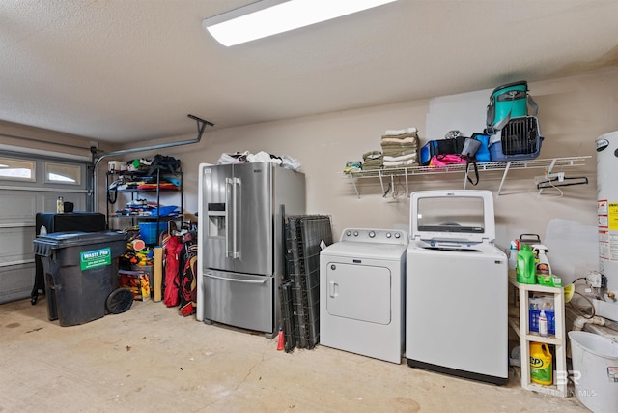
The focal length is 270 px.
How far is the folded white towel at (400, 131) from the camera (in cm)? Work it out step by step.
Edges: (383, 134), (417, 130)
Physical size ~ 33.4 cm
Size in pixels = sqrt((417 - 383)**2 + (134 - 130)**2) = 34 px
Depth = focal length * physical size / size in pixels = 270 * 33.4 / 34 = 265.2 cm
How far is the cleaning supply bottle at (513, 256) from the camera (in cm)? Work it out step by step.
Edges: (515, 239), (512, 270)
Physical size ~ 25.4 cm
Size in pixels = sqrt((515 - 512)**2 + (270 - 239)**2) = 31 px
Depth = focal length * physical size / size in pixels = 270 * 25.4 / 31 = 221.2 cm
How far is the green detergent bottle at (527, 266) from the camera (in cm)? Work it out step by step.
Edges: (524, 244), (526, 284)
Physical size ~ 28.9 cm
Size in pixels = sqrt((526 - 524)**2 + (284 - 244)**2) = 40 px
Depth = focal length * physical size / size in pixels = 270 * 28.9 / 40 = 195.1 cm
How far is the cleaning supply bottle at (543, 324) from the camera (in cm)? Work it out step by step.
Edges: (542, 310), (543, 336)
Physical size ~ 18.4 cm
Size in pixels = sqrt((543 - 542)**2 + (336 - 310)**2) = 26 px
Depth = focal length * physical size / size in pixels = 270 * 18.4 / 26 = 191.1 cm
